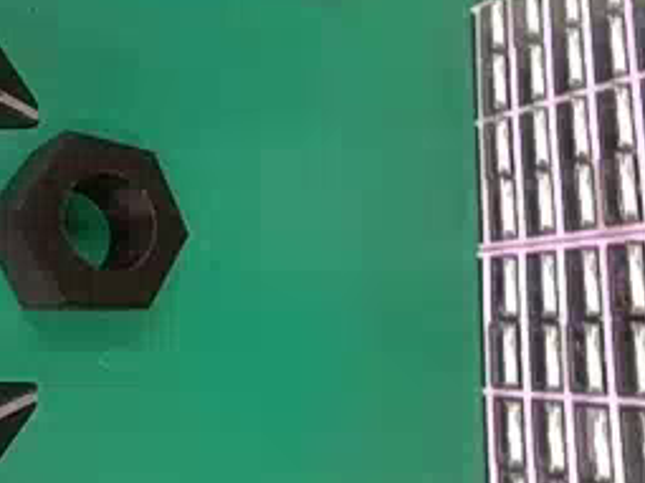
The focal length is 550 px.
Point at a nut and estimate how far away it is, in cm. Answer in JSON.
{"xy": [31, 251], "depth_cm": 24.8}
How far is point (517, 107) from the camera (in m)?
0.654
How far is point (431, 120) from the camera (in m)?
0.617
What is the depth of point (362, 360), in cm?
49.2
